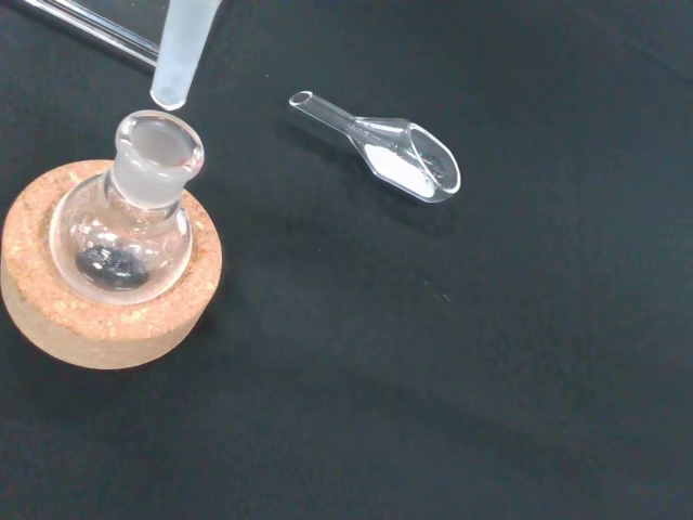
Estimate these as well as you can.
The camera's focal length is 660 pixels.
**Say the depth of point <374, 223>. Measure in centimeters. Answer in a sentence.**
Measured from the camera, point <374, 223> is 36 centimeters away.

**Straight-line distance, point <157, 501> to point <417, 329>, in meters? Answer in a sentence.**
In the real scene, point <157, 501> and point <417, 329> are separated by 0.15 meters, point to point.

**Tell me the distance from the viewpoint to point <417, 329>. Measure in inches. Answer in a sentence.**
The distance from the camera to point <417, 329> is 13 inches.

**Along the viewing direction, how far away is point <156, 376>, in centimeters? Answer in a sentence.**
Point <156, 376> sits 26 centimeters from the camera.

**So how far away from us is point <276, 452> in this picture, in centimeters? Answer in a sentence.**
Point <276, 452> lies at roughly 27 centimeters from the camera.

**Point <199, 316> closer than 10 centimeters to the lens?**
No.

